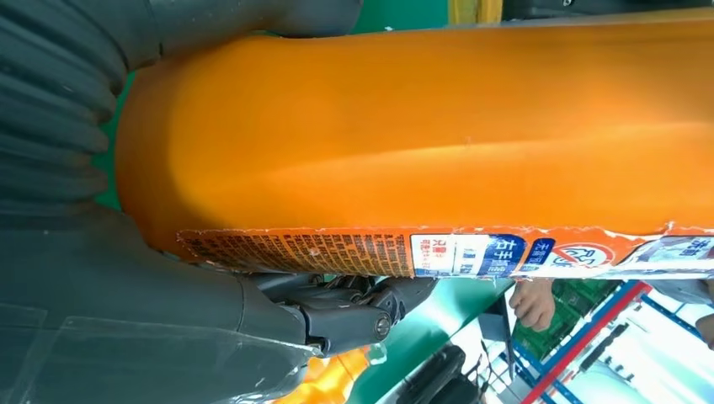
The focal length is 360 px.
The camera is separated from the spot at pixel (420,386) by 75.4 centimetres.
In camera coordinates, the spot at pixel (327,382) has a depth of 42.5 centimetres.
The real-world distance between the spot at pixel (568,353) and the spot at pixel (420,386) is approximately 178.1 centimetres.
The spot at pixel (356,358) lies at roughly 44.9 centimetres from the camera.
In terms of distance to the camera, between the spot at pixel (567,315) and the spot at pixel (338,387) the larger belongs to the spot at pixel (567,315).
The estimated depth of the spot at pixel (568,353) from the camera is 207.7 centimetres.
